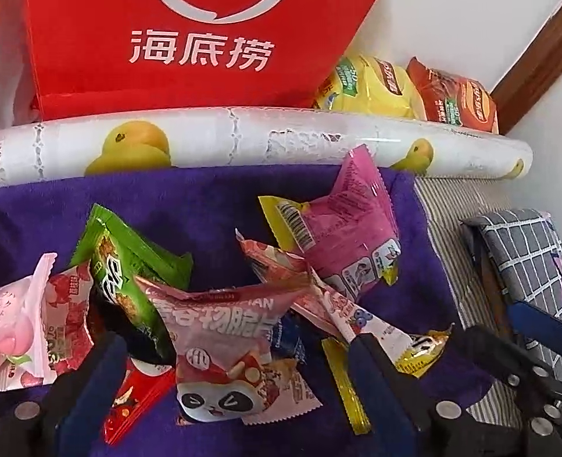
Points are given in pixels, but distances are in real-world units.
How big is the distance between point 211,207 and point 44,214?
11.2 cm

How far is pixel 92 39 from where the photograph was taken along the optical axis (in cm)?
17.2

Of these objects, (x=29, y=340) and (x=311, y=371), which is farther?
(x=311, y=371)

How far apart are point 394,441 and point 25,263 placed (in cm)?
21.5

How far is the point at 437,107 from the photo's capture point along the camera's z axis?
1.359 ft

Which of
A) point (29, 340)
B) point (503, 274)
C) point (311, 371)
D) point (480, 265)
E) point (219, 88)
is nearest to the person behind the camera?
point (29, 340)

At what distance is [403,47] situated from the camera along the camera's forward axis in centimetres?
41.5

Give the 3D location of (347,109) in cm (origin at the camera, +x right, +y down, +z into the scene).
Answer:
(6.6, -11.4, 32.9)

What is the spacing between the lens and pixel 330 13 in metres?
0.21

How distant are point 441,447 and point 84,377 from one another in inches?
3.50

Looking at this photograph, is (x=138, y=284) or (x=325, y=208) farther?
(x=325, y=208)

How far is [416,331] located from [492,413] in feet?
0.46

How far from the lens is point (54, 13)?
5.69 inches

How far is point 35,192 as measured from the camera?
0.18 metres

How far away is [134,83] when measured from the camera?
216 millimetres

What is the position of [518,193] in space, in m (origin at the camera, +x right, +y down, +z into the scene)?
(0.433, -0.066, 0.543)

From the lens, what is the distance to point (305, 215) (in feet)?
0.77

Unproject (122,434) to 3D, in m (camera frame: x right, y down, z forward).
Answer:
(-0.081, 0.109, 0.153)

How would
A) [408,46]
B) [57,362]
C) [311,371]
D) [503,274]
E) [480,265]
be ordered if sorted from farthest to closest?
[408,46], [480,265], [503,274], [311,371], [57,362]

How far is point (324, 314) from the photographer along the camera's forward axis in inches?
7.67

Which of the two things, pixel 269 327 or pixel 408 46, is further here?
pixel 408 46

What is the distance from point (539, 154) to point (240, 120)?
0.60m

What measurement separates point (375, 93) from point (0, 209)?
345 mm
